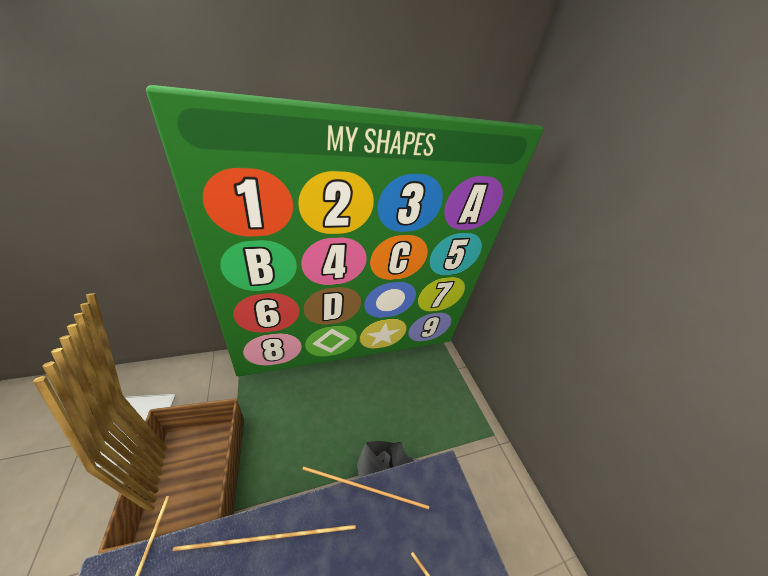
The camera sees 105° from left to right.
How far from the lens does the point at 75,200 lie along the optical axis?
112.6cm

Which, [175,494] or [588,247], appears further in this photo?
[175,494]

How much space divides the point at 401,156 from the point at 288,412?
4.586ft

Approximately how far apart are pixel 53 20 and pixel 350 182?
3.025ft

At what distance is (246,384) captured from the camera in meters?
1.699

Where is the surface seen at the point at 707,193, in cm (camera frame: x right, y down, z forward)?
(88.3, -25.8, 81.2)

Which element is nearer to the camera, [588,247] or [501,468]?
[588,247]

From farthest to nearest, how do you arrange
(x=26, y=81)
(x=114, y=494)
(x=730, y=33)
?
(x=114, y=494) > (x=26, y=81) > (x=730, y=33)

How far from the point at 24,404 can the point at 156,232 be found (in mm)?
1150

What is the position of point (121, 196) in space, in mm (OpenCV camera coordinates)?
(-1026, -358, 1161)

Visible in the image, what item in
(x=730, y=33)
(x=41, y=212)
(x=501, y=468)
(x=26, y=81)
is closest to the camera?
(x=730, y=33)

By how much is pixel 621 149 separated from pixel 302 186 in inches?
42.48

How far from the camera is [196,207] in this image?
929mm

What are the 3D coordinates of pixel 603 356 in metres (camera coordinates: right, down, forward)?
(0.829, 0.259, 1.123)

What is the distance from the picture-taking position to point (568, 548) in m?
1.334

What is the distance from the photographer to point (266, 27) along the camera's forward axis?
38.23 inches

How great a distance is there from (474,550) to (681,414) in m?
0.757

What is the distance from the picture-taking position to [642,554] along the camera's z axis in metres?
1.054

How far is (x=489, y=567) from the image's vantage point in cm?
70.9

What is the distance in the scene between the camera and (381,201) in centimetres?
110.4

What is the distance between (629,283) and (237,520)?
135.4 centimetres

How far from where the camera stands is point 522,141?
1.113m

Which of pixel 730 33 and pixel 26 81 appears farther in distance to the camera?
pixel 26 81
